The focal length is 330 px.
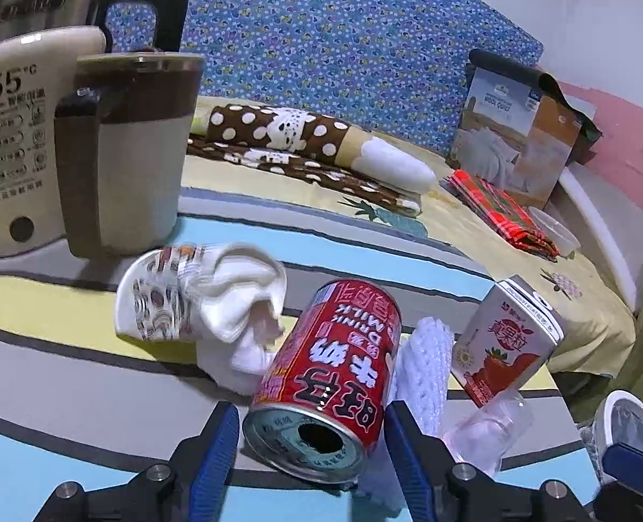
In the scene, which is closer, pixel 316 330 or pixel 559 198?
pixel 316 330

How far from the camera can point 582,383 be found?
0.760m

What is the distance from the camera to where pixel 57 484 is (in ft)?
0.246

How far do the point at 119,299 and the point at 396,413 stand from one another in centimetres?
14.1

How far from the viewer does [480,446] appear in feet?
0.458

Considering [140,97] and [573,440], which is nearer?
[140,97]

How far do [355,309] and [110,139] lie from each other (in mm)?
154

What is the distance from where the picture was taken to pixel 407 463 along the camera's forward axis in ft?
0.252

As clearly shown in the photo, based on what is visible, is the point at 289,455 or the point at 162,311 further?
the point at 162,311

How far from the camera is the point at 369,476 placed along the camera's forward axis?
111 mm

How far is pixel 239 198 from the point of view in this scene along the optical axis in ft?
1.038

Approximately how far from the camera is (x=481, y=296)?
0.297 m

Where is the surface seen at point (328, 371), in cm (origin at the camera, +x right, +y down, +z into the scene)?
(0.2, 3.7, 10.6)

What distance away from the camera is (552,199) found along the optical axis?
3.744 ft

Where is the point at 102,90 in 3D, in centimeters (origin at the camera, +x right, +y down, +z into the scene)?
(-10.2, -8.9, 11.8)

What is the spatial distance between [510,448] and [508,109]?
1.226m

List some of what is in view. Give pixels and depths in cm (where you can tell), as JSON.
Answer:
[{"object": "red tin milk can", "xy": [326, 392], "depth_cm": 9.9}, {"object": "striped bench", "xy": [23, 408]}]
